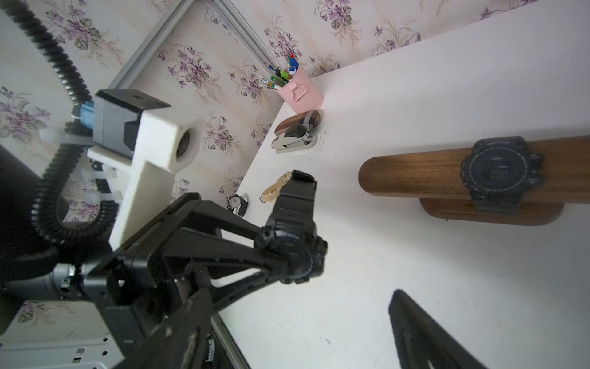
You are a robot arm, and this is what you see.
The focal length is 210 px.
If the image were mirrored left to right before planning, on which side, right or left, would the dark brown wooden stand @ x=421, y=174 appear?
Left.
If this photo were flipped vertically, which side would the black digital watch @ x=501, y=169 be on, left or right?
Right.
